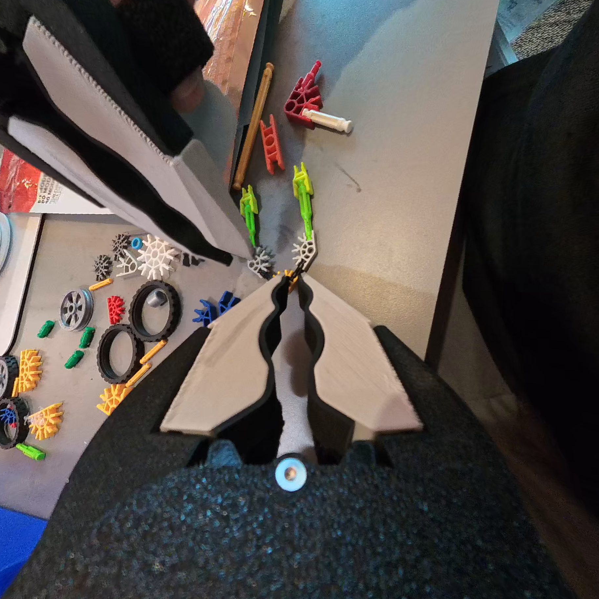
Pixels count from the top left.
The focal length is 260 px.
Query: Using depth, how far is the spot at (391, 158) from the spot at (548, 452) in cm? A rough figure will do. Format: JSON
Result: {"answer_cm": 20}
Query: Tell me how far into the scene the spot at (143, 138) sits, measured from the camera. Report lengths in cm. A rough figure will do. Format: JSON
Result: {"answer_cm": 9}
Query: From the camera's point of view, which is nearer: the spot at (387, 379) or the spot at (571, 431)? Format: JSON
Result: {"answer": "spot at (387, 379)"}
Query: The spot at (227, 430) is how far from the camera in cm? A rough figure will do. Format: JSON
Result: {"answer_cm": 6}
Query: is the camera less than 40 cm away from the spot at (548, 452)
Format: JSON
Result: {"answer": true}
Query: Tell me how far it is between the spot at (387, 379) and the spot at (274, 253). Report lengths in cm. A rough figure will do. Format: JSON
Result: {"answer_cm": 11}
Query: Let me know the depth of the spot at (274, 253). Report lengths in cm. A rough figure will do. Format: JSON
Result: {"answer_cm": 16}
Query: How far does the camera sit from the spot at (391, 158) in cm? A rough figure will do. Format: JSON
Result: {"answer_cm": 15}
